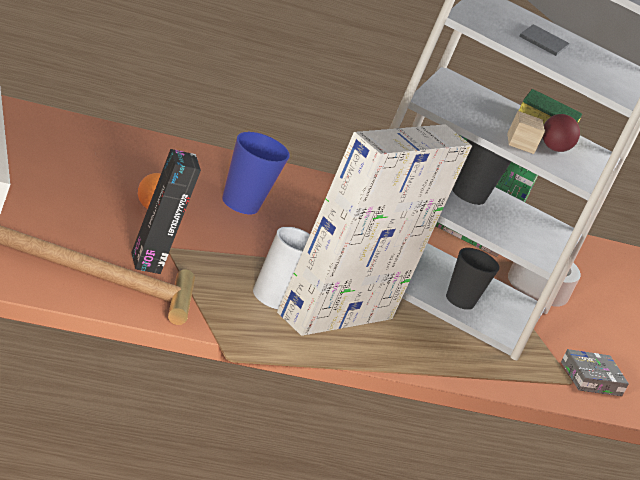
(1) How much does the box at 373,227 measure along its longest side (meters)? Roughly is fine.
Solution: 0.3 m
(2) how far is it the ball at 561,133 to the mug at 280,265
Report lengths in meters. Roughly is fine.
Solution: 0.5 m
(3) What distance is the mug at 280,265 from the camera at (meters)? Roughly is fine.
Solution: 2.8 m
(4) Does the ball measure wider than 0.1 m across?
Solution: no
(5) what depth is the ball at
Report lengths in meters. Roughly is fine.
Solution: 2.9 m
